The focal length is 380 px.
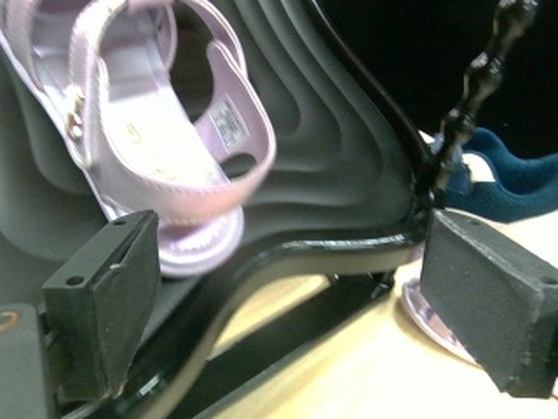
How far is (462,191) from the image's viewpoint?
299 millimetres

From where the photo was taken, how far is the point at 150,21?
0.552ft

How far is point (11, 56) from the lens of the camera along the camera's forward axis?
157mm

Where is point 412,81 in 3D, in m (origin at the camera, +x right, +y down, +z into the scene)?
(0.292, -0.283, 0.852)

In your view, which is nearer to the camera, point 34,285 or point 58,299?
point 58,299

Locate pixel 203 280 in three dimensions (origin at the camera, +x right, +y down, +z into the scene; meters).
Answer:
(-0.030, 0.028, 0.148)

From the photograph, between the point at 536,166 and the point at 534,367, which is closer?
the point at 534,367

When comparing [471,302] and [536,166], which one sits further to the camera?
[536,166]

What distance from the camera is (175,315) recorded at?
0.456 feet

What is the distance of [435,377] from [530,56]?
0.676 meters

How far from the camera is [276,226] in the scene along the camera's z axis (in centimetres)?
17.4

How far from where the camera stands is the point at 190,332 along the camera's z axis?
0.449 ft

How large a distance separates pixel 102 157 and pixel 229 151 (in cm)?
5.9

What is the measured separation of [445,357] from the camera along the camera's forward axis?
272mm

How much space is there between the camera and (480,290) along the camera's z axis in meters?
0.079

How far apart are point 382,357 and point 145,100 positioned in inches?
8.69

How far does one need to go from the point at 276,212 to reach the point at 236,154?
0.036 meters
